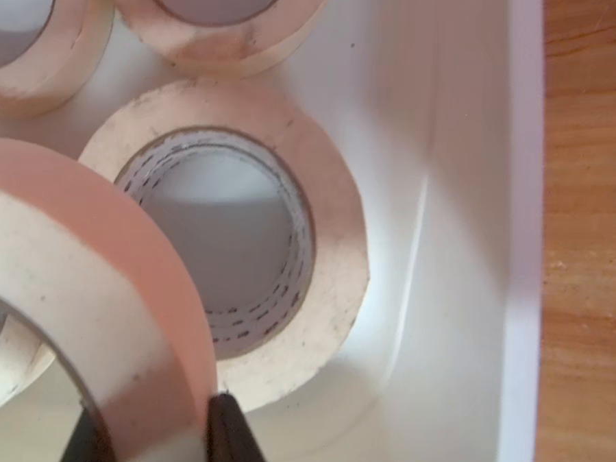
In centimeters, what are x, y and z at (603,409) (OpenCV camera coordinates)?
(12.3, 7.1, 27.0)

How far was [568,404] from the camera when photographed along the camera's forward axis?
268 millimetres

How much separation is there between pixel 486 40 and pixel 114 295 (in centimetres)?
15.6

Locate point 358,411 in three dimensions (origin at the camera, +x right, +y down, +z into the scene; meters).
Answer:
(0.019, 0.077, 0.248)

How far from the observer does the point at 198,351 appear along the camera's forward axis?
8.7cm

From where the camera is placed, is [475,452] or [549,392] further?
[549,392]

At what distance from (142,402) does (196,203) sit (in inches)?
6.81

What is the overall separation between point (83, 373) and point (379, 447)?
17.9cm

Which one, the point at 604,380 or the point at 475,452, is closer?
the point at 475,452

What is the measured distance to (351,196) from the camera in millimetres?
178

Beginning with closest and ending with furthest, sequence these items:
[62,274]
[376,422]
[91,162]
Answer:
[62,274]
[91,162]
[376,422]

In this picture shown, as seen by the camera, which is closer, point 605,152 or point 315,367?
point 315,367

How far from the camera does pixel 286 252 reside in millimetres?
246

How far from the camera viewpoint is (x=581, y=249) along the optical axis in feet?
0.867

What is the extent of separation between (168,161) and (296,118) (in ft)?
0.243

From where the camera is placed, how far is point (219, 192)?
0.241 m

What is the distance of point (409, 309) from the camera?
9.34 inches

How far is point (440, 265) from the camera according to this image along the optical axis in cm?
21.1

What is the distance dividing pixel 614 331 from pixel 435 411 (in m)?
0.108

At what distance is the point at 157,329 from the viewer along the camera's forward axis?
72mm

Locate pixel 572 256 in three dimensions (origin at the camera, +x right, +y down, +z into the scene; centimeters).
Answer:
(11.4, 0.7, 26.4)

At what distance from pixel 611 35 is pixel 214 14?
18.7 centimetres

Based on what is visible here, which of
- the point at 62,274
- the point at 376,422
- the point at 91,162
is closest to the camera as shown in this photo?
the point at 62,274
